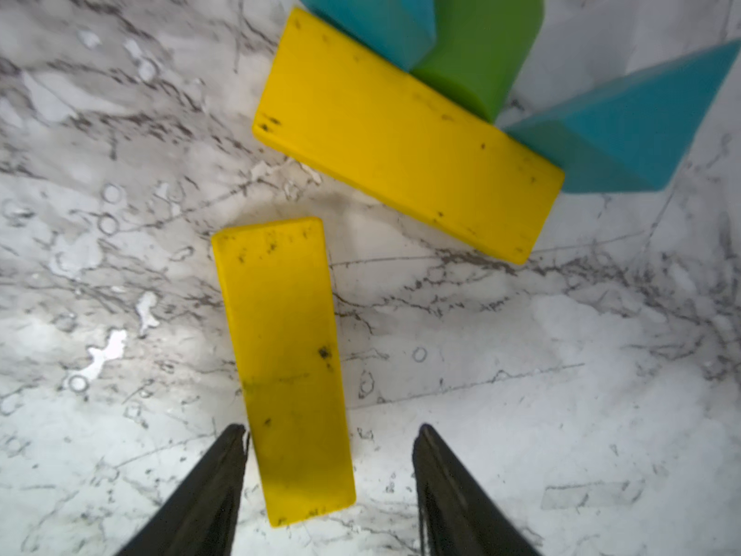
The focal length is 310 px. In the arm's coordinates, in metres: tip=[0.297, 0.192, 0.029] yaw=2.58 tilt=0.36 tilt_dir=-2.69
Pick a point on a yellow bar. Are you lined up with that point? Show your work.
Yellow bar: at (270, 257)
Going straight down, the gripper lands at: (334, 446)
Offset right in the picture ≈ -0.018 m
Offset up in the picture ≈ 0.055 m
Picture right, in the arm's axes = (cos(yaw), sin(yaw)) = (cos(2.58), sin(2.58)) = (-0.846, 0.533)
Picture up, in the arm's axes = (-sin(yaw), cos(yaw)) = (-0.533, -0.846)
Move = offset right × picture right + offset up × picture up = -0.018 × (-0.846, 0.533) + 0.055 × (-0.533, -0.846) = (-0.014, -0.056) m
Target = tip + move = (0.297, 0.192) + (-0.014, -0.056) = (0.283, 0.136) m
Length of the move = √((-0.014)² + (-0.056)²) = 0.058 m
Lined up (within 0.02 m)? 0.058 ≥ 0.02, so no
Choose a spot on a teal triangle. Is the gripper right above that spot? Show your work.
Teal triangle: at (618, 135)
Going straight down, the gripper lands at: (334, 446)
Offset right in the picture ≈ 0.069 m
Offset up in the picture ≈ 0.085 m
Picture right, in the arm's axes = (cos(yaw), sin(yaw)) = (cos(2.58), sin(2.58)) = (-0.846, 0.533)
Picture up, in the arm's axes = (-sin(yaw), cos(yaw)) = (-0.533, -0.846)
Move = offset right × picture right + offset up × picture up = 0.069 × (-0.846, 0.533) + 0.085 × (-0.533, -0.846) = (-0.104, -0.035) m
Target = tip + move = (0.297, 0.192) + (-0.104, -0.035) = (0.193, 0.157) m
Length of the move = √((-0.104)² + (-0.035)²) = 0.110 m
Lined up (within 0.02 m)? 0.110 ≥ 0.02, so no
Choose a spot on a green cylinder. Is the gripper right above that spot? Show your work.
Green cylinder: at (486, 31)
Going straight down, the gripper lands at: (334, 446)
Offset right in the picture ≈ 0.038 m
Offset up in the picture ≈ 0.110 m
Picture right, in the arm's axes = (cos(yaw), sin(yaw)) = (cos(2.58), sin(2.58)) = (-0.846, 0.533)
Picture up, in the arm's axes = (-sin(yaw), cos(yaw)) = (-0.533, -0.846)
Move = offset right × picture right + offset up × picture up = 0.038 × (-0.846, 0.533) + 0.110 × (-0.533, -0.846) = (-0.091, -0.073) m
Target = tip + move = (0.297, 0.192) + (-0.091, -0.073) = (0.206, 0.119) m
Length of the move = √((-0.091)² + (-0.073)²) = 0.117 m
Lined up (within 0.02 m)? 0.117 ≥ 0.02, so no
